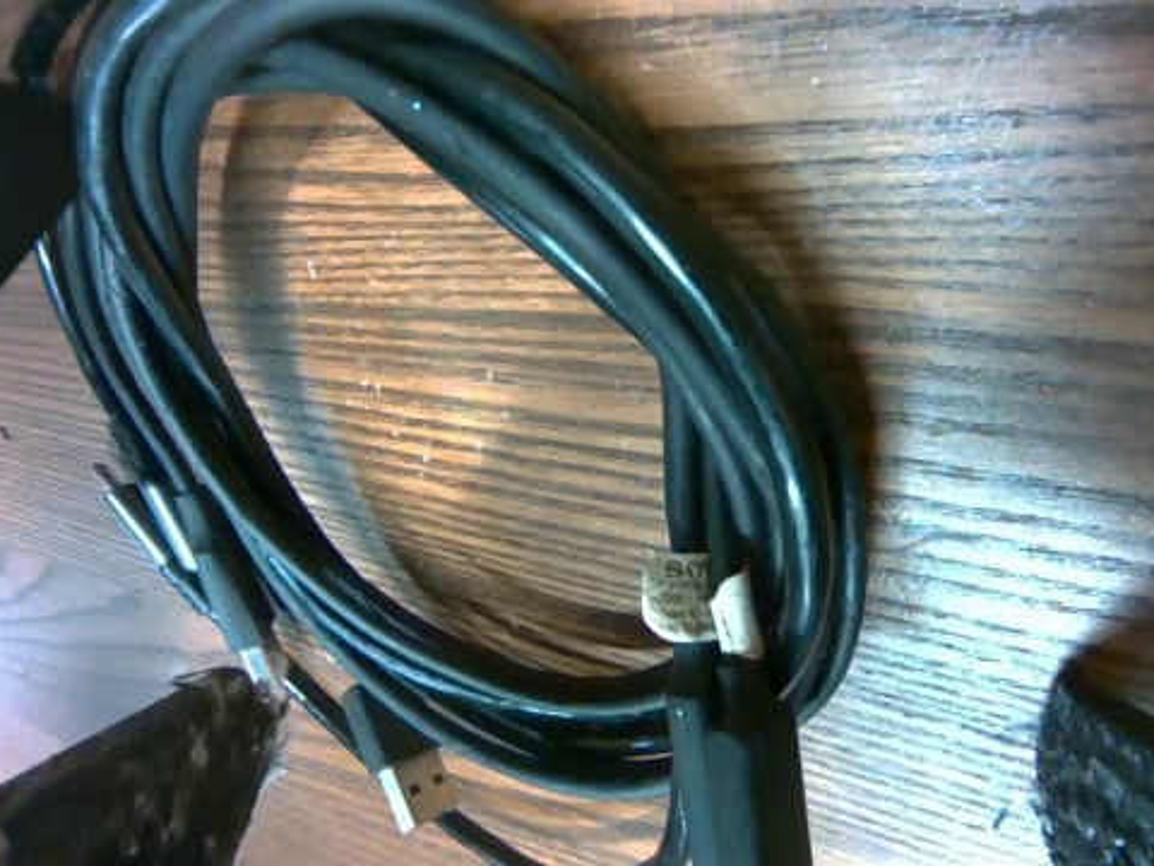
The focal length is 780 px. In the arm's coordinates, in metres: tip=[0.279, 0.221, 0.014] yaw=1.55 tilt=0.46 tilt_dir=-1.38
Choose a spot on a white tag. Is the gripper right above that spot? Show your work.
White tag: at (676, 580)
Going straight down, the gripper lands at: (665, 715)
Gap right in the picture ≈ -0.003 m
Gap up in the picture ≈ 0.012 m
Picture right, in the arm's axes = (cos(yaw), sin(yaw)) = (cos(1.55), sin(1.55)) = (0.021, 1.000)
Picture up, in the arm's axes = (-sin(yaw), cos(yaw)) = (-1.000, 0.021)
Move = gap right × picture right + gap up × picture up = -0.003 × (0.021, 1.000) + 0.012 × (-1.000, 0.021) = (-0.012, -0.003) m
Goal = tip + move = (0.279, 0.221) + (-0.012, -0.003) = (0.267, 0.218) m
Distance to move = √((-0.012)² + (-0.003)²) = 0.012 m
Lined up (within 0.02 m)? 0.012 < 0.02, so yes
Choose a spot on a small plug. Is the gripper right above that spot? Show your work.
Small plug: at (397, 754)
Going straight down, the gripper lands at: (665, 715)
Gap right in the picture ≈ -0.065 m
Gap up in the picture ≈ -0.057 m
Picture right, in the arm's axes = (cos(yaw), sin(yaw)) = (cos(1.55), sin(1.55)) = (0.021, 1.000)
Picture up, in the arm's axes = (-sin(yaw), cos(yaw)) = (-1.000, 0.021)
Move = gap right × picture right + gap up × picture up = -0.065 × (0.021, 1.000) + (-0.057) × (-1.000, 0.021) = (0.056, -0.066) m
Goal = tip + move = (0.279, 0.221) + (0.056, -0.066) = (0.335, 0.155) m
Distance to move = √(0.056² + (-0.066)²) = 0.087 m
Lined up (within 0.02 m)? 0.087 ≥ 0.02, so no
